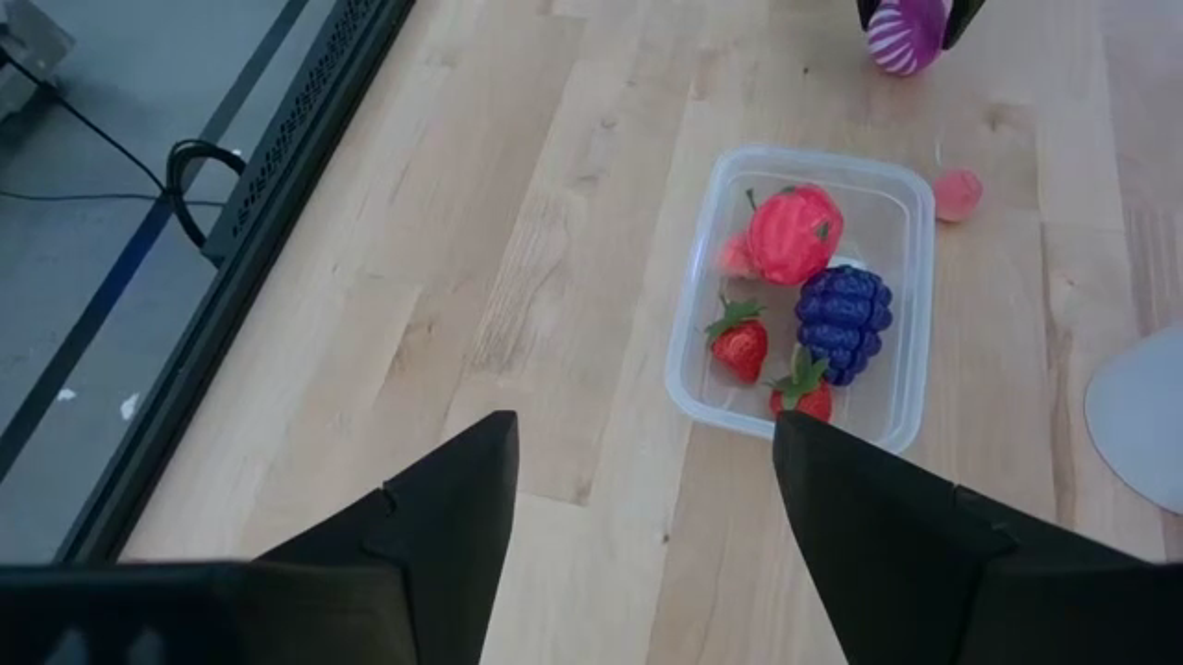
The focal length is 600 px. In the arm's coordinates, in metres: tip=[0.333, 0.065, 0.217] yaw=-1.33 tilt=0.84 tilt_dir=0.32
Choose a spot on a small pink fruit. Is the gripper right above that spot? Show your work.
Small pink fruit: pixel (958, 185)
Spot straight below the gripper: (655, 578)
Offset right in the picture ~ 0.194 m
Offset up in the picture ~ 0.217 m
Picture right, in the arm's axes = (cos(yaw), sin(yaw)) = (cos(-1.33), sin(-1.33)) = (0.238, -0.971)
Picture up, in the arm's axes = (-sin(yaw), cos(yaw)) = (0.971, 0.238)
Move = offset right * picture right + offset up * picture up = 0.194 * (0.238, -0.971) + 0.217 * (0.971, 0.238) = (0.257, -0.137) m
Target = tip + move = (0.333, 0.065) + (0.257, -0.137) = (0.590, -0.072) m
Length of the move = sqrt(0.257**2 + (-0.137)**2) = 0.291 m
Lined up (within 0.02 m)? 0.291 >= 0.02, so no
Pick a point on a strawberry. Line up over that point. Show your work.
Strawberry: pixel (799, 390)
Spot straight below the gripper: (655, 578)
Offset right in the picture ~ 0.080 m
Offset up in the picture ~ 0.088 m
Picture right, in the arm's axes = (cos(yaw), sin(yaw)) = (cos(-1.33), sin(-1.33)) = (0.238, -0.971)
Picture up, in the arm's axes = (-sin(yaw), cos(yaw)) = (0.971, 0.238)
Move = offset right * picture right + offset up * picture up = 0.080 * (0.238, -0.971) + 0.088 * (0.971, 0.238) = (0.104, -0.057) m
Target = tip + move = (0.333, 0.065) + (0.104, -0.057) = (0.437, 0.008) m
Length of the move = sqrt(0.104**2 + (-0.057)**2) = 0.119 m
Lined up before moving (within 0.02 m)? 0.119 >= 0.02, so no
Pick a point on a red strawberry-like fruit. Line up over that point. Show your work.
Red strawberry-like fruit: pixel (736, 335)
Spot straight below the gripper: (655, 578)
Offset right in the picture ~ 0.050 m
Offset up in the picture ~ 0.121 m
Picture right, in the arm's axes = (cos(yaw), sin(yaw)) = (cos(-1.33), sin(-1.33)) = (0.238, -0.971)
Picture up, in the arm's axes = (-sin(yaw), cos(yaw)) = (0.971, 0.238)
Move = offset right * picture right + offset up * picture up = 0.050 * (0.238, -0.971) + 0.121 * (0.971, 0.238) = (0.129, -0.020) m
Target = tip + move = (0.333, 0.065) + (0.129, -0.020) = (0.462, 0.045) m
Length of the move = sqrt(0.129**2 + (-0.020)**2) = 0.131 m
Lined up before moving (within 0.02 m)? 0.131 >= 0.02, so no
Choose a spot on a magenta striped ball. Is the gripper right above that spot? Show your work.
Magenta striped ball: pixel (906, 48)
Spot straight below the gripper: (655, 578)
Offset right in the picture ~ 0.187 m
Offset up in the picture ~ 0.331 m
Picture right, in the arm's axes = (cos(yaw), sin(yaw)) = (cos(-1.33), sin(-1.33)) = (0.238, -0.971)
Picture up, in the arm's axes = (-sin(yaw), cos(yaw)) = (0.971, 0.238)
Move = offset right * picture right + offset up * picture up = 0.187 * (0.238, -0.971) + 0.331 * (0.971, 0.238) = (0.366, -0.103) m
Target = tip + move = (0.333, 0.065) + (0.366, -0.103) = (0.699, -0.038) m
Length of the move = sqrt(0.366**2 + (-0.103)**2) = 0.380 m
Lined up (within 0.02 m)? 0.380 >= 0.02, so no
